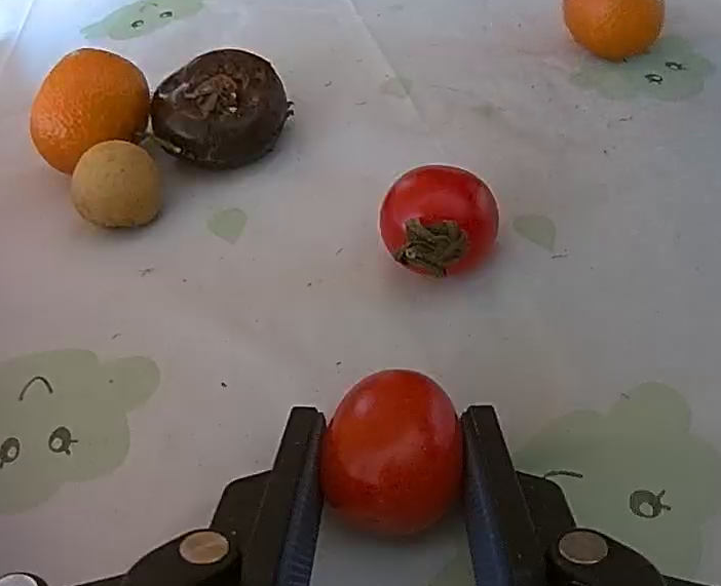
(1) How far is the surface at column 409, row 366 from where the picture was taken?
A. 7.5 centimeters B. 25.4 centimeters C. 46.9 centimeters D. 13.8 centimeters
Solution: D.
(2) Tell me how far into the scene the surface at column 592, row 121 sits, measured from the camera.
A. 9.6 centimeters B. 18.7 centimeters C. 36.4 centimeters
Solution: B.
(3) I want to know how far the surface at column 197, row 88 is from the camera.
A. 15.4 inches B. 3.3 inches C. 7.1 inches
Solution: C.
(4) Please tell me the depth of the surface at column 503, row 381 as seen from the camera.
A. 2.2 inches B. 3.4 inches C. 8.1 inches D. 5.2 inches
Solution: D.
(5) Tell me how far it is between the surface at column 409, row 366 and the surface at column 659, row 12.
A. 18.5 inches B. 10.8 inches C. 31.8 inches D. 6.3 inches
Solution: D.
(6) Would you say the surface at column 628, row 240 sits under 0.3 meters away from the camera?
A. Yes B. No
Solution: A.
